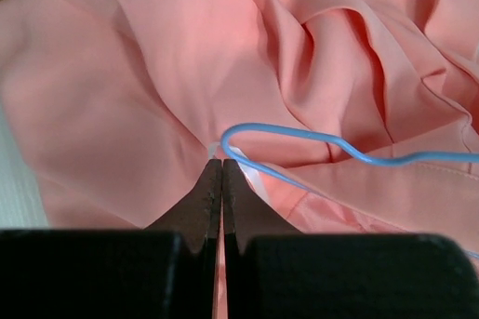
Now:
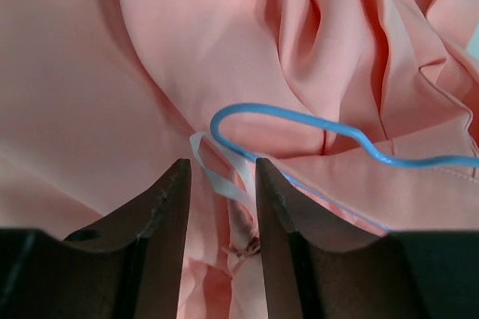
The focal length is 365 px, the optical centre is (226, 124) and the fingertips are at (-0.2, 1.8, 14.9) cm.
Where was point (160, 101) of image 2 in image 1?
[180, 131]
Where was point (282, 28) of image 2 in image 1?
[280, 61]
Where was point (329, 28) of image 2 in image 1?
[321, 57]
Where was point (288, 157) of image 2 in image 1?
[296, 166]
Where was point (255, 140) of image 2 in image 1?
[265, 154]
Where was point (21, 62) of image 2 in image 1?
[73, 112]
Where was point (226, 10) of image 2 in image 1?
[231, 52]
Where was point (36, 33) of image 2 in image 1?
[83, 88]
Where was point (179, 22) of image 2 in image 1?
[192, 67]
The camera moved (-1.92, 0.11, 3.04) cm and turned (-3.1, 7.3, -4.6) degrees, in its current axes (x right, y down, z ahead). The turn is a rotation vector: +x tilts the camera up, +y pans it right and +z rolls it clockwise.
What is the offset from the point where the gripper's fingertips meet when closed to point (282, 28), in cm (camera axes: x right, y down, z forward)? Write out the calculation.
Same point in image 1: (280, 61)
Lens distortion: small
Corrected for the turn = (280, 61) rotated by (3.1, -7.3, 4.6) degrees = (239, 44)
Parallax in x = 239 - 282 = -43 px
Pixels from centre = 239 - 226 = 13 px
Depth = (focal length · move right - pixels from centre · move ahead) / parallax = (365 · (-1.92) - 13 · 3.04) / (-43) = (-700.8 - 39.52) / (-43) = -740.32 / (-43) = 17.2 cm
Right of the camera = (x - centre x) · depth / focal length = (282 - 226) · 17.2 / 365 = 2.6 cm
Down from the camera = (y - centre y) · depth / focal length = (28 - 124) · 17.2 / 365 = -4.5 cm
From the fingertips = (right, down, depth) - fingertips = (2.6, -4.5, 17.2) - (-0.2, 1.8, 14.9) = (2.8, -6.3, 2.3) cm
Is that point where the fingertips would close? no
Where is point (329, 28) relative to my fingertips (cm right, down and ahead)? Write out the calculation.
Same point in image 1: (321, 57)
Lens distortion: small
Corrected for the turn = (321, 57) rotated by (3.1, -7.3, 4.6) degrees = (279, 44)
Parallax in x = 279 - 329 = -50 px
Pixels from centre = 279 - 226 = 53 px
Depth = (focal length · move right - pixels from centre · move ahead) / parallax = (365 · (-1.92) - 53 · 3.04) / (-50) = (-700.8 - 161.12) / (-50) = -861.92 / (-50) = 17.2 cm
Right of the camera = (x - centre x) · depth / focal length = (329 - 226) · 17.2 / 365 = 4.9 cm
Down from the camera = (y - centre y) · depth / focal length = (28 - 124) · 17.2 / 365 = -4.5 cm
From the fingertips = (right, down, depth) - fingertips = (4.9, -4.5, 17.2) - (-0.2, 1.8, 14.9) = (5.1, -6.3, 2.3) cm
Is that point where the fingertips would close? no
